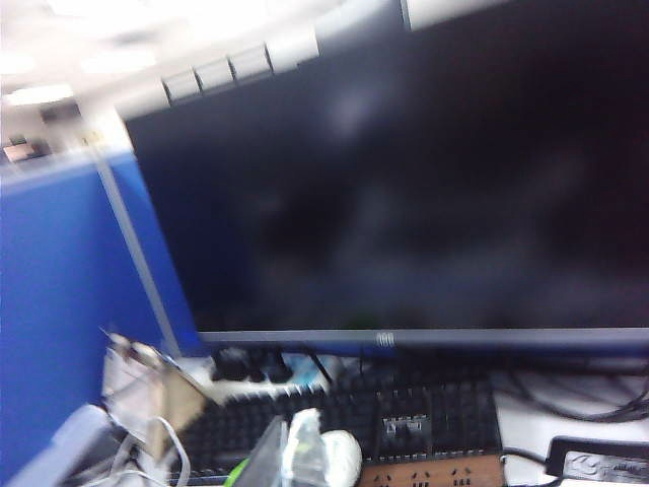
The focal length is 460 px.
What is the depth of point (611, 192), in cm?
43.1
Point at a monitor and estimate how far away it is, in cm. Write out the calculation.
Position in the image: (436, 185)
Opposite edges: (387, 39), (387, 345)
Size in the image = 345 − 39 = 306 px
Actual size ≈ 35.4 cm
Depth = focal length × actual size / size in the image = 460 × 35.4 / 306 = 53.2 cm
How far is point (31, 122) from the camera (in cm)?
588.0
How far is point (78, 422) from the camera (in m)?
0.72
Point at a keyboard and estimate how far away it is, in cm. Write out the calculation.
Position in the image: (411, 418)
Opposite edges: (183, 441), (494, 408)
Size in the image = √((494 − 183)² + (441 − 408)²) = 313 px
Actual size ≈ 42.0 cm
Depth = focal length × actual size / size in the image = 460 × 42.0 / 313 = 61.7 cm
